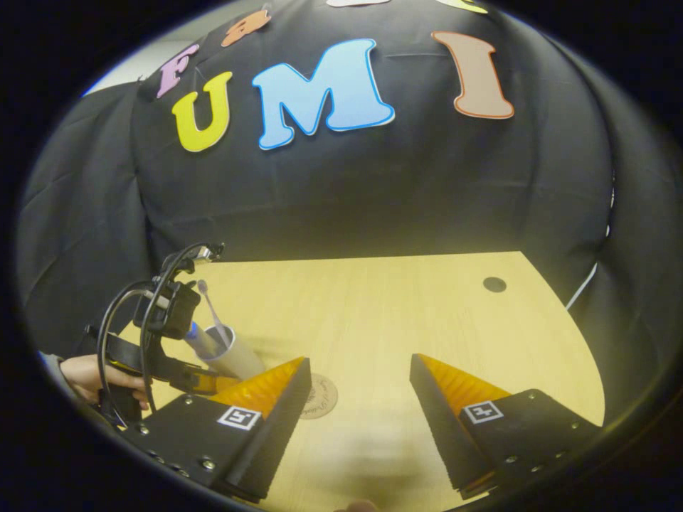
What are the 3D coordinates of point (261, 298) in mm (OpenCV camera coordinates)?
(-200, 117, 533)

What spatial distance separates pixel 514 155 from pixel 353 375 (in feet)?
1.982

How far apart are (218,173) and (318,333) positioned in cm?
59.5

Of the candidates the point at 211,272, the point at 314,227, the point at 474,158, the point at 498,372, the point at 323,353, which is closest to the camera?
the point at 498,372

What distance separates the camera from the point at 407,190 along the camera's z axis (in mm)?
486

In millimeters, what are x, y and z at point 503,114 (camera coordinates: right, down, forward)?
(344, -359, 307)

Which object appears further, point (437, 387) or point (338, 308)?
point (338, 308)

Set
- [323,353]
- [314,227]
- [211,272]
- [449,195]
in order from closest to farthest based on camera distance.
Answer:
1. [323,353]
2. [449,195]
3. [314,227]
4. [211,272]

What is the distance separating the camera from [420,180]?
0.463 metres

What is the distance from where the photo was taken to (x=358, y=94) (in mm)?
368

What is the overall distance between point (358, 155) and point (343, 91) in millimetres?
181

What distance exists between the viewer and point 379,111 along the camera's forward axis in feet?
1.249

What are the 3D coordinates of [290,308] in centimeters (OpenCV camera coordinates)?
(-11.4, 13.0, 48.5)

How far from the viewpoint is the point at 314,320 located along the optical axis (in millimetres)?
440

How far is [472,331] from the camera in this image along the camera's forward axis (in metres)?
0.331

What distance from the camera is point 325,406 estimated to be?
25.9cm

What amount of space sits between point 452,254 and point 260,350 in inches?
20.86

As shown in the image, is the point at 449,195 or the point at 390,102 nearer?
the point at 390,102

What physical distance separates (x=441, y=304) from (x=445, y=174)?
319mm

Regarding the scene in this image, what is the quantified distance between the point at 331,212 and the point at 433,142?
1.023ft

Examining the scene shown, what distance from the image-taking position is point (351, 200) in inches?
21.08

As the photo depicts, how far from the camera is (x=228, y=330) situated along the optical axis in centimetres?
30.4

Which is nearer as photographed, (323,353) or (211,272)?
(323,353)
